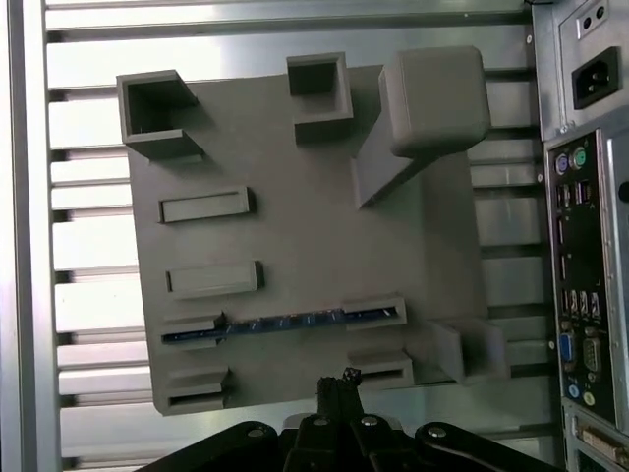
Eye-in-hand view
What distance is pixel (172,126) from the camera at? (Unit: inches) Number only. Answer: 9.8
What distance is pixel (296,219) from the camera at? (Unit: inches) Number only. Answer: 9.8
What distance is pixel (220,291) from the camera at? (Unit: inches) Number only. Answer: 9.2
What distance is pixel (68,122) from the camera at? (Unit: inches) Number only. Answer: 10.0
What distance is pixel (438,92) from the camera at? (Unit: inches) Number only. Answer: 4.4
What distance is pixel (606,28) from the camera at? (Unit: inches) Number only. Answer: 8.4
